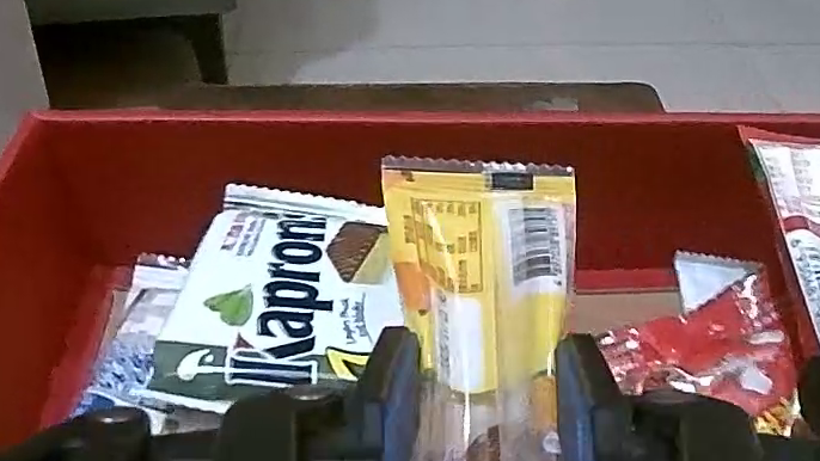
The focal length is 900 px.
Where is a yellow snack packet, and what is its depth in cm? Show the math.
Location: (482, 260)
Edge pixels: (398, 276), (570, 284)
Size in the image = √((570 − 398)² + (284 − 276)²) = 172 px
Physical size ≈ 3.3 cm
Distance = focal length × physical size / size in the image = 900 × 3.3 / 172 = 17.3 cm
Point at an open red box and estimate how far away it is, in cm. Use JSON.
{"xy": [362, 131], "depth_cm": 26.4}
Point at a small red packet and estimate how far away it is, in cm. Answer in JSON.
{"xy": [709, 350], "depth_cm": 21.3}
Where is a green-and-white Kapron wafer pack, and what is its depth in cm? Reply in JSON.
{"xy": [279, 308], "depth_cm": 18.4}
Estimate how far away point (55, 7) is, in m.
0.741
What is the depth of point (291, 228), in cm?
20.7
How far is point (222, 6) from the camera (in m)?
0.795
